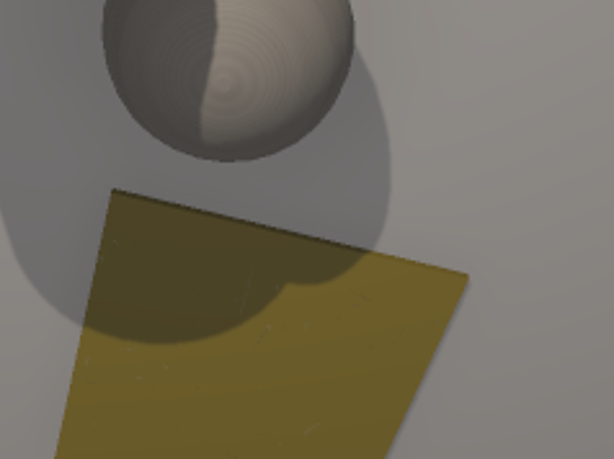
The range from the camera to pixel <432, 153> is 274 mm.
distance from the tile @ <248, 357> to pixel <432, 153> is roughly 85 mm
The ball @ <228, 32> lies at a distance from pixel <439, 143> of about 92 mm.
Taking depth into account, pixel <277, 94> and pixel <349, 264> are 93 mm apart.
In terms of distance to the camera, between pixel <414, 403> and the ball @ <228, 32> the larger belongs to pixel <414, 403>.
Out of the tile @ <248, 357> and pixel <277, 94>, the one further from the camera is the tile @ <248, 357>.
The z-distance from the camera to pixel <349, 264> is 288 mm.
